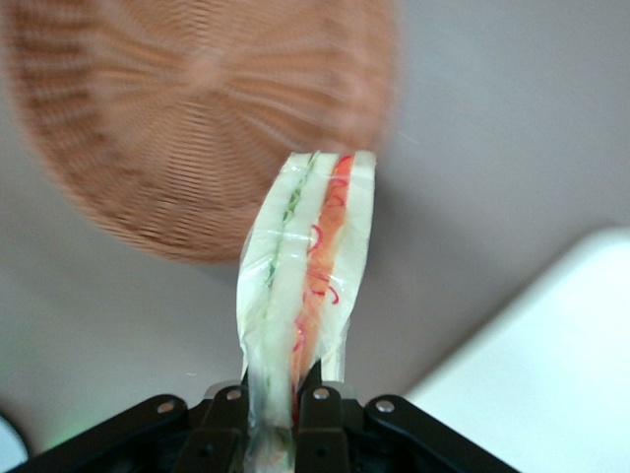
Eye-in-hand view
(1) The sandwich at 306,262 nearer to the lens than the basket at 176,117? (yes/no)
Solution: yes
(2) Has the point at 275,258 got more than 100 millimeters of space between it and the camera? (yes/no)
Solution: yes
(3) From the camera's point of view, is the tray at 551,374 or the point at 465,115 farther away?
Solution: the tray at 551,374
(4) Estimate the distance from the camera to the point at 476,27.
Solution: 266 millimeters
